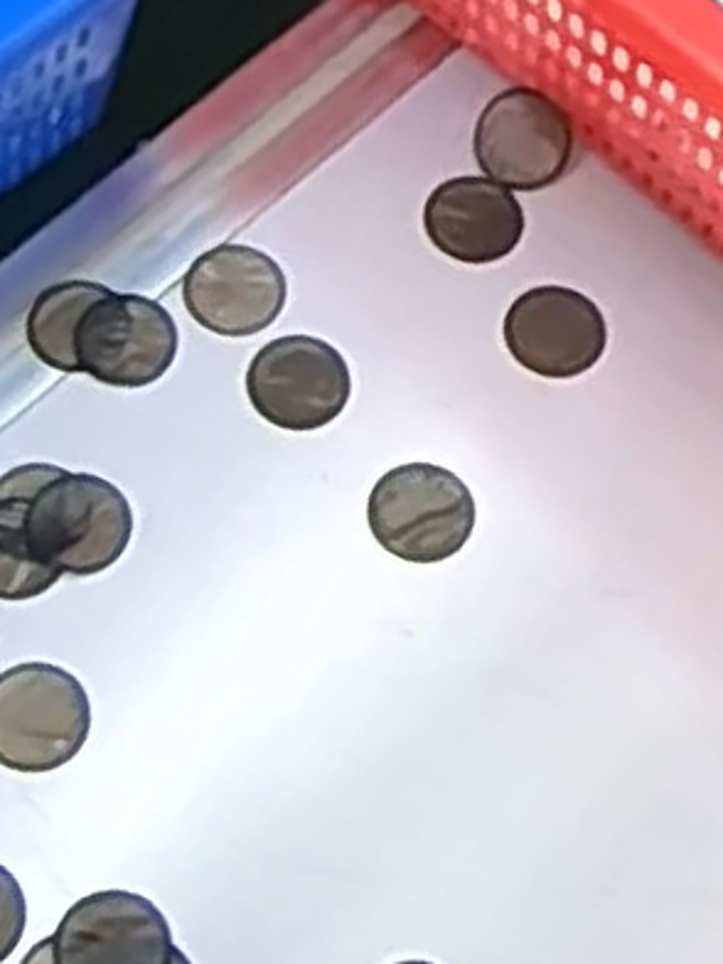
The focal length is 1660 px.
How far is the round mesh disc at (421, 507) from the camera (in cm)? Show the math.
Edge pixels: (367, 513), (475, 513)
Real span ~ 2.9 cm
Apparent span = 475 - 367 = 108 px
Depth = focal length * real span / apparent span = 1660 * 2.9 / 108 = 44.6 cm
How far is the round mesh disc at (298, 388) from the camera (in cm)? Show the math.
Edge pixels: (245, 382), (350, 382)
Real span ~ 2.9 cm
Apparent span = 350 - 245 = 105 px
Depth = focal length * real span / apparent span = 1660 * 2.9 / 105 = 45.8 cm
